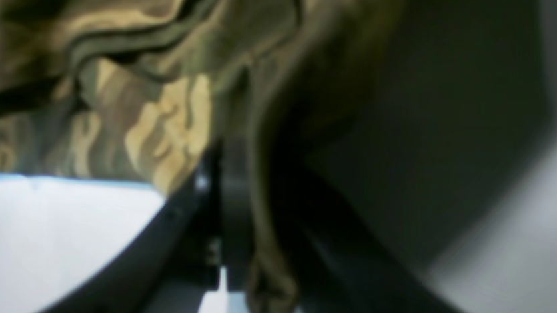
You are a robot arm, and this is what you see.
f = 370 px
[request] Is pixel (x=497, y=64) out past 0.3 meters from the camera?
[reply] no
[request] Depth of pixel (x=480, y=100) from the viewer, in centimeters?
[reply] 11.2 centimeters or so.
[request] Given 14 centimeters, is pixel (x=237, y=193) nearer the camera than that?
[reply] yes
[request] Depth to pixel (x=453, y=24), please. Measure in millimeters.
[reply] Approximately 119 millimeters.
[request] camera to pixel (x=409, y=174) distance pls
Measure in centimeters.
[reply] 11.8 centimeters.
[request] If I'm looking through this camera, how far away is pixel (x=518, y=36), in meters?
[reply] Approximately 0.110 meters.
